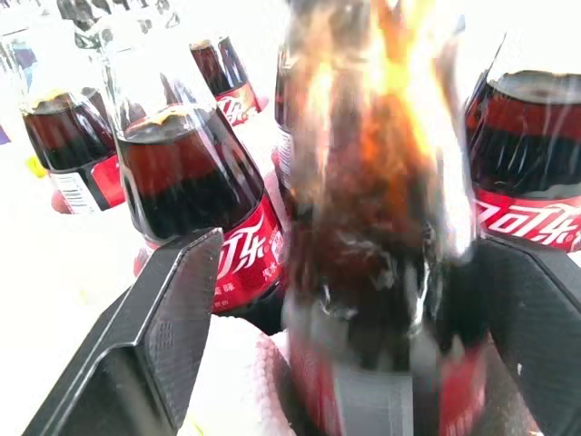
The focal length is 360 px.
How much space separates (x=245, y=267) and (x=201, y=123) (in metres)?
0.06

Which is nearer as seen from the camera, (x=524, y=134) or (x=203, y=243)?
(x=203, y=243)

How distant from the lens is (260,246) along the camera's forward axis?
0.471 ft

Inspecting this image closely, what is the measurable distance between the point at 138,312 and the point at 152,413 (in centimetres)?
1.8

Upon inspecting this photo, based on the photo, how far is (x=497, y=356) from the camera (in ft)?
0.29

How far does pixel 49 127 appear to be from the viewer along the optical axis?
0.17 meters

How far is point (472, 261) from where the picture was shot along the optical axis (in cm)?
8.6

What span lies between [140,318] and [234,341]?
3.7 centimetres

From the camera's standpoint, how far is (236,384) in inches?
3.47

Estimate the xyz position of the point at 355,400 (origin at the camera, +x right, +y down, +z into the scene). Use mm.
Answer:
(14, 39, 76)

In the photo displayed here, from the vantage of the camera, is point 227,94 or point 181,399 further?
point 227,94

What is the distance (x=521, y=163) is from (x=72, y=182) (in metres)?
0.20

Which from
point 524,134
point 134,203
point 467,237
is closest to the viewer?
point 467,237

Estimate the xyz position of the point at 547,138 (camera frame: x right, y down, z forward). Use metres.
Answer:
(0.080, -0.025, 0.110)

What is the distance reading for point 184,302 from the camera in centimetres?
7.3

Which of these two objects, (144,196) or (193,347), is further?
(144,196)

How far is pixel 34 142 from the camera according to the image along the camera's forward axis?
7.08 inches

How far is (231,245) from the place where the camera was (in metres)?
0.14

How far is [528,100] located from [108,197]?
0.606 feet

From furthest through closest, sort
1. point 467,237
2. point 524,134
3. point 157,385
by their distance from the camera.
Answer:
point 524,134
point 467,237
point 157,385

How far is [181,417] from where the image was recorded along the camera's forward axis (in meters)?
0.07

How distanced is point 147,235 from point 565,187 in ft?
0.48

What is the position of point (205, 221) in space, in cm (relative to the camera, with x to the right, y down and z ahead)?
(-3.0, 0.1, 13.1)
